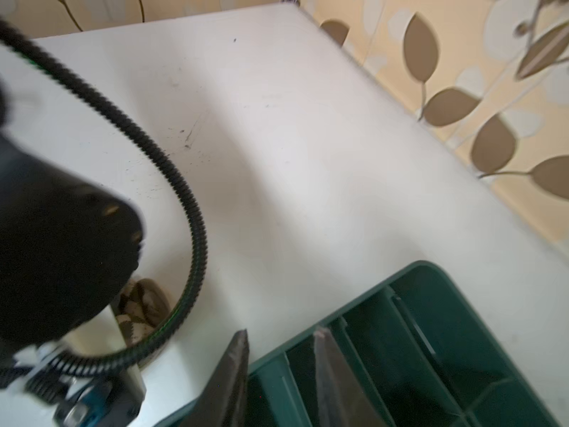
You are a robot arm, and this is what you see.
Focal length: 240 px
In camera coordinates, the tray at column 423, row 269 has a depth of two hundred fifty-seven millimetres.
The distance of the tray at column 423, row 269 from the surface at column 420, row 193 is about one hundred ninety-six millimetres.
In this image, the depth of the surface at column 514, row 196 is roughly four hundred forty-four millimetres.
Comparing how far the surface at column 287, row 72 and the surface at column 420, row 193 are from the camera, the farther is the surface at column 287, row 72.
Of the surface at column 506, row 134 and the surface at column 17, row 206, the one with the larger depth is the surface at column 506, row 134.
